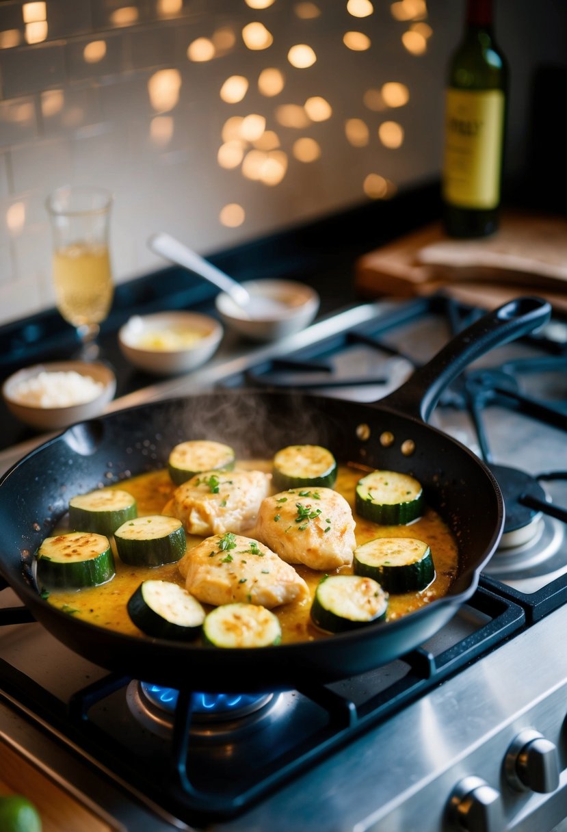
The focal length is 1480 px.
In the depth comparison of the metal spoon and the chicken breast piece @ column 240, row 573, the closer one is the chicken breast piece.
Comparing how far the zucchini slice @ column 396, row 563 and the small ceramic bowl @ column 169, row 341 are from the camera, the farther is the small ceramic bowl.
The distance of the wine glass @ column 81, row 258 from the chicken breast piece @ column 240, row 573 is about 40 cm.
